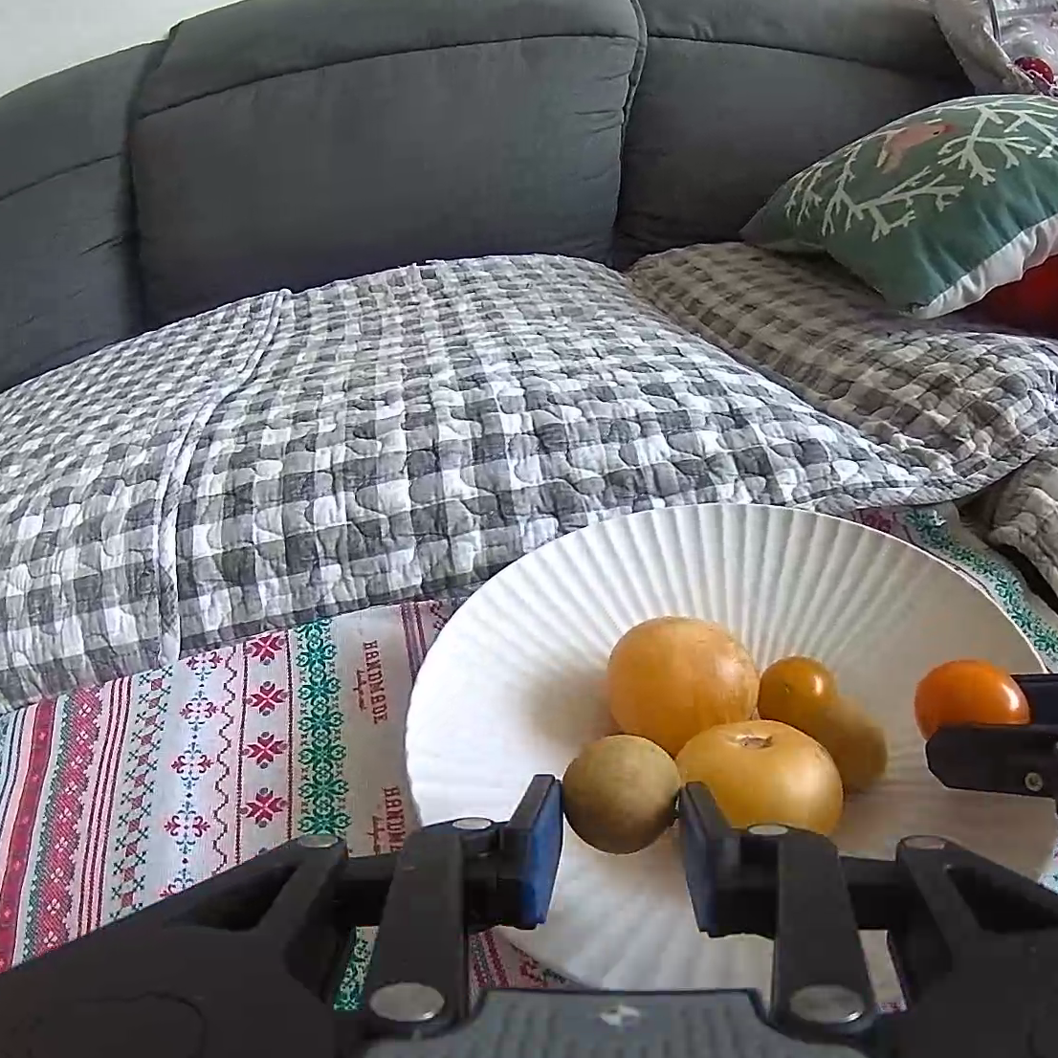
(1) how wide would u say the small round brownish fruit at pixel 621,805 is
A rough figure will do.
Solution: Best guess: 1 inch.
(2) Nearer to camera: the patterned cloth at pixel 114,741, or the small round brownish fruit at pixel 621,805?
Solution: The small round brownish fruit sits closer.
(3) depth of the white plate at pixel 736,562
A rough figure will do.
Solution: Roughly 11 inches.
